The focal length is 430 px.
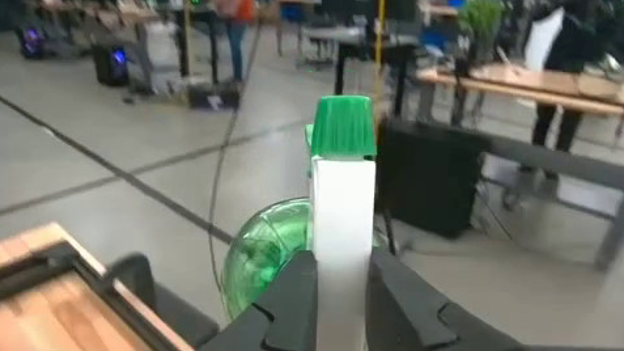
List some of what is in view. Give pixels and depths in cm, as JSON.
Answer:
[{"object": "green nozzle cap", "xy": [343, 129], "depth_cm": 10.0}]

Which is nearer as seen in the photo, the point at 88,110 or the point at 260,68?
the point at 88,110

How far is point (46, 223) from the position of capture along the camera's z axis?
8.012 feet

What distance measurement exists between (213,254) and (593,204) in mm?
2117

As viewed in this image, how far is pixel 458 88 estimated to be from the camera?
93.96 inches

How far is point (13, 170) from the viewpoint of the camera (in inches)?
119.67

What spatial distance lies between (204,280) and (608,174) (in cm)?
202.5

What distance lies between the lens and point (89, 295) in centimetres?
66.0

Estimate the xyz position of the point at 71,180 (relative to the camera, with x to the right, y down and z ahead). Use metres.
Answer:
(-1.725, 0.033, 2.959)

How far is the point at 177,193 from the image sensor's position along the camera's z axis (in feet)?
9.40

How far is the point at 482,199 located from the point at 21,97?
489.9 cm

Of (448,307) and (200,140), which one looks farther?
(200,140)

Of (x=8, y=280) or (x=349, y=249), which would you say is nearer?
(x=349, y=249)

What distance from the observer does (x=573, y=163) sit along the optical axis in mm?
2138

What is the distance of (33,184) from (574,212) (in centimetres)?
368.7

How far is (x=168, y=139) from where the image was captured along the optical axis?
12.247 feet

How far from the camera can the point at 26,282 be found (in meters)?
0.66

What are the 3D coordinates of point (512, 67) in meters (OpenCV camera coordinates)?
(1.241, -0.668, 2.695)
